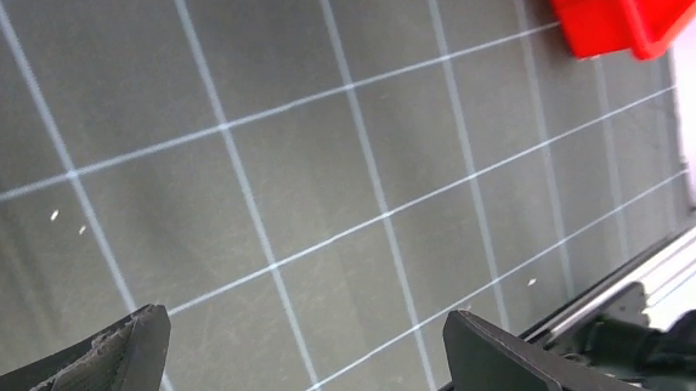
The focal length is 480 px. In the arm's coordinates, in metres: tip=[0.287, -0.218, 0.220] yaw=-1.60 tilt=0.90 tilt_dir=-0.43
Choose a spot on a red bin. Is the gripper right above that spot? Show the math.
Red bin: pixel (614, 6)
Going straight down, the gripper lands at: (178, 265)
Offset right in the picture ≈ 0.366 m
Offset up in the picture ≈ 0.221 m
Picture right, in the arm's axes = (cos(yaw), sin(yaw)) = (cos(-1.60), sin(-1.60)) = (-0.029, -1.000)
Picture up, in the arm's axes = (-sin(yaw), cos(yaw)) = (1.000, -0.029)
Move = offset right × picture right + offset up × picture up = 0.366 × (-0.029, -1.000) + 0.221 × (1.000, -0.029) = (0.210, -0.372) m
Target = tip + move = (0.287, -0.218) + (0.210, -0.372) = (0.497, -0.590) m
Distance to move = √(0.210² + (-0.372)²) = 0.427 m
Lined up (within 0.02 m)? 0.427 ≥ 0.02, so no
